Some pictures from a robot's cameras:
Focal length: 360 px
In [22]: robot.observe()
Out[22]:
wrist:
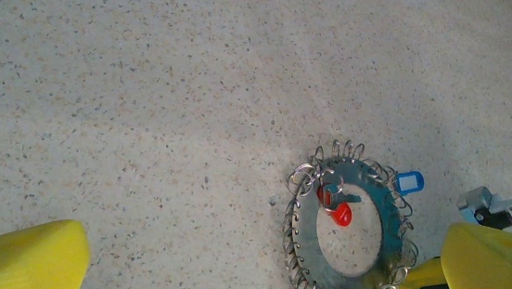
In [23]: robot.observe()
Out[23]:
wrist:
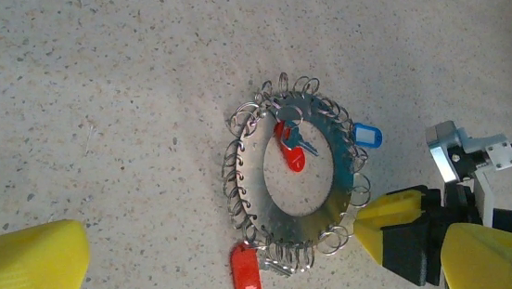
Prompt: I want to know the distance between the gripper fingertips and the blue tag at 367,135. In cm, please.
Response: Approximately 30.8 centimeters.

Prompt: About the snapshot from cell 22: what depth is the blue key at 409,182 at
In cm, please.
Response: Close to 40.3 centimeters.

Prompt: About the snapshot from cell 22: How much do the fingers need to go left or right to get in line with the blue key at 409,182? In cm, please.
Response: 16.3 centimeters right to line up with the blue key at 409,182.

